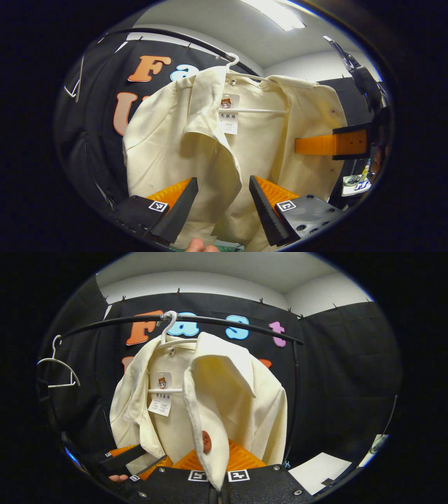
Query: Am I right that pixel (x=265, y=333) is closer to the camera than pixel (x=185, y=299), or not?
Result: Yes.
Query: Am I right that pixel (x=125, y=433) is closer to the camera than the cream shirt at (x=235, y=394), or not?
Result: No.
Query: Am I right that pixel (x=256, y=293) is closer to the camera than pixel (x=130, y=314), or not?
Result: No.
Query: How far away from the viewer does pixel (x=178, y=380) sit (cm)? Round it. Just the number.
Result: 22
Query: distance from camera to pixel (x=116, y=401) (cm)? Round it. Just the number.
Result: 22
